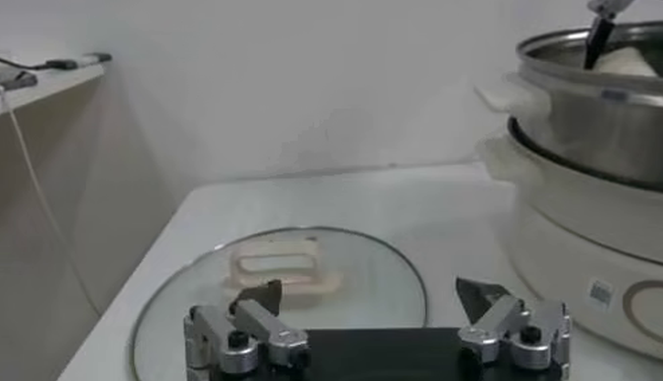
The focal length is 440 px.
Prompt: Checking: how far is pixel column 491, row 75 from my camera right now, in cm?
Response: 65.2cm

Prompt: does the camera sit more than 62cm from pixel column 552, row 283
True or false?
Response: False

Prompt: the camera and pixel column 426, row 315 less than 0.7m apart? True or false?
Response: True

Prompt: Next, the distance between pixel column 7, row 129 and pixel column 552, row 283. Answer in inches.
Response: 31.5in

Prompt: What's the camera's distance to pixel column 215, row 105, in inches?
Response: 27.1in

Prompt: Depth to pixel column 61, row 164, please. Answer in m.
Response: 0.738m

